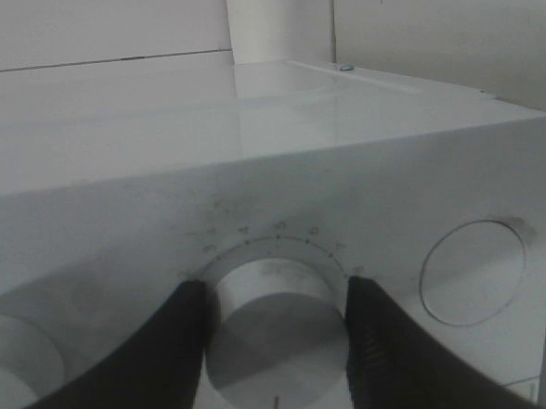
(1) Can you tell how far the point at (355, 265) is from the camera?
Options: 8.7 inches | 5.1 inches | 1.8 inches | 3.0 inches
Solution: 5.1 inches
(2) Estimate how far the point at (228, 116) lies from the point at (169, 144) in the physical scene.
Options: 2.5 inches | 1.5 inches | 6.1 inches | 3.9 inches
Solution: 1.5 inches
(3) Tell me if the point at (239, 32) is nearer to the camera than 60 inches.
Options: Yes | No
Solution: Yes
(4) Tell me if the point at (228, 116) is farther away than the point at (8, 289).
Options: No | Yes
Solution: Yes
(5) Tell me how far into the scene the point at (60, 224) sits, measured from the camera.
Options: 4.3 inches | 23.6 inches | 7.6 inches | 13.4 inches
Solution: 4.3 inches
(6) Find the distance between the point at (106, 155) and the camera.
Options: 2.2 inches | 5.0 inches | 3.3 inches | 7.6 inches
Solution: 5.0 inches
(7) I'm checking: the point at (169, 144) further than 11 inches from the camera?
Options: No | Yes
Solution: No
(8) What's the straight distance from the point at (60, 224) over to the point at (8, 289), in inches?
Solution: 0.8 inches
